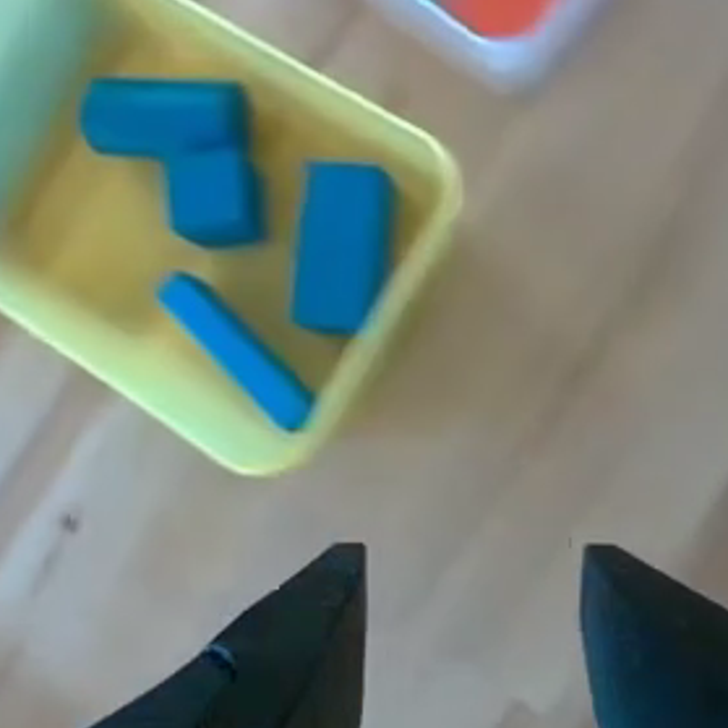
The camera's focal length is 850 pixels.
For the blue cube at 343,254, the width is 3.3cm.
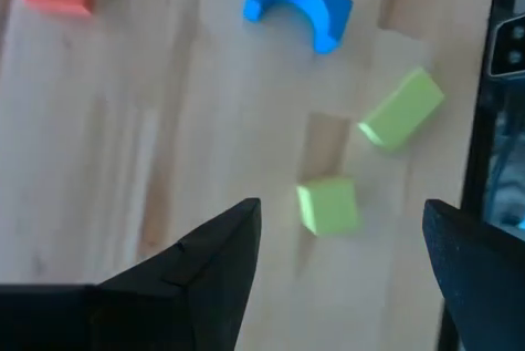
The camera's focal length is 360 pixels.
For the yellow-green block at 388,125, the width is 3.1cm.
